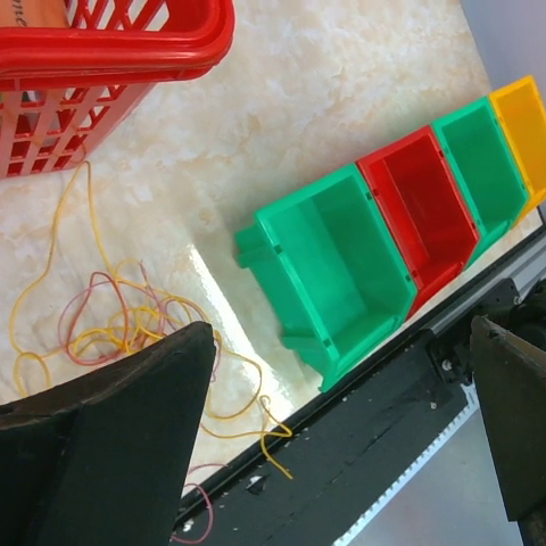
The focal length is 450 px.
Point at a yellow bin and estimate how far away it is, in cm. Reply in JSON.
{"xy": [519, 107], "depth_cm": 63.2}
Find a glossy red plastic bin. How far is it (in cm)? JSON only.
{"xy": [407, 175], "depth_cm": 52.6}
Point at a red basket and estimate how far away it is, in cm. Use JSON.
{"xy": [61, 85], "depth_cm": 15.7}
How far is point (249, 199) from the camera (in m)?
0.437
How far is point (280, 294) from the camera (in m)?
0.404
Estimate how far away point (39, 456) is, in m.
0.065
